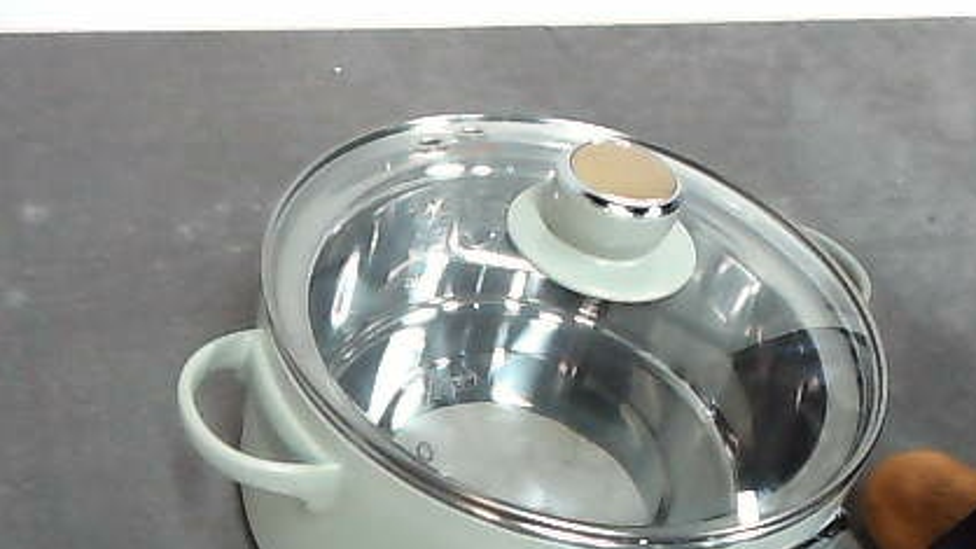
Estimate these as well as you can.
the pot located at 568,393 distance from viewpoint ... 21.0 inches.
the lid located at 556,323 depth value ... 20.1 inches.
the lid located at 556,323 overall length ... 9.2 inches.
